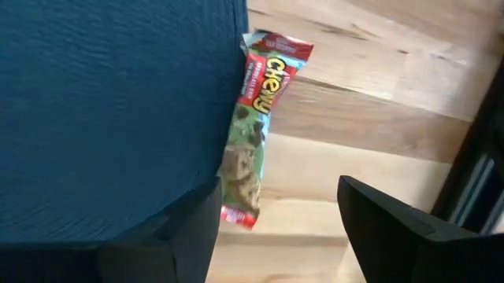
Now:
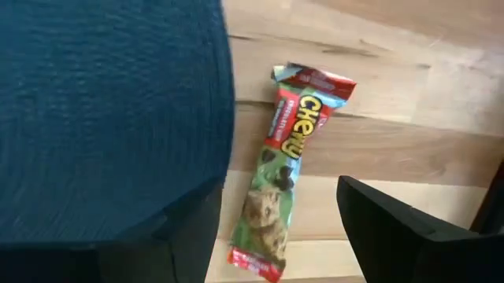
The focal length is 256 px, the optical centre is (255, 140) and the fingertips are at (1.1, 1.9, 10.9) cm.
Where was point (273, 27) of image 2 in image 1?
[284, 5]
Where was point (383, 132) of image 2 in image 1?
[366, 105]
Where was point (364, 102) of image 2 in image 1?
[352, 77]
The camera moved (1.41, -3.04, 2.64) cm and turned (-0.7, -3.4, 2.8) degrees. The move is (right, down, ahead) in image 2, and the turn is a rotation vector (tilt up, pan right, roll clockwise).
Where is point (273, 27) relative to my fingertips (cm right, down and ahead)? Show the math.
In image 1: (284, 5)
Lens distortion: small
Corrected for the turn = (284, 5) rotated by (0.7, 3.4, -2.8) degrees = (293, -2)
Parallax in y = -2 - 27 = -29 px
Pixels from centre = -2 - 140 = -142 px
Depth = (focal length * move down - pixels from centre * move ahead) / parallax = (256 * (-3.04) - (-142) * 2.64) / (-29) = (-778.24 - (-374.88)) / (-29) = -403.36 / (-29) = 13.9 cm
Right of the camera = (x - centre x) * depth / focal length = (273 - 255) * 13.9 / 256 = 1.0 cm
Down from the camera = (y - centre y) * depth / focal length = (27 - 140) * 13.9 / 256 = -6.1 cm
Offset = (right, down, depth) - fingertips = (1.0, -6.1, 13.9) - (1.1, 1.9, 10.9) = (-0.1, -8.0, 3.0) cm
Would the fingertips close on that exact spot? no
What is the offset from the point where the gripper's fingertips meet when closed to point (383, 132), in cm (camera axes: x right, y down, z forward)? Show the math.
In image 1: (366, 105)
Lens distortion: small
Corrected for the turn = (366, 105) rotated by (0.7, 3.4, -2.8) degrees = (383, 95)
Parallax in y = 95 - 132 = -37 px
Pixels from centre = 95 - 140 = -45 px
Depth = (focal length * move down - pixels from centre * move ahead) / parallax = (256 * (-3.04) - (-45) * 2.64) / (-37) = (-778.24 - (-118.8)) / (-37) = -659.44 / (-37) = 17.8 cm
Right of the camera = (x - centre x) * depth / focal length = (383 - 255) * 17.8 / 256 = 8.9 cm
Down from the camera = (y - centre y) * depth / focal length = (132 - 140) * 17.8 / 256 = -0.6 cm
Offset = (right, down, depth) - fingertips = (8.9, -0.6, 17.8) - (1.1, 1.9, 10.9) = (7.8, -2.5, 6.9) cm
Would the fingertips close on that exact spot? no
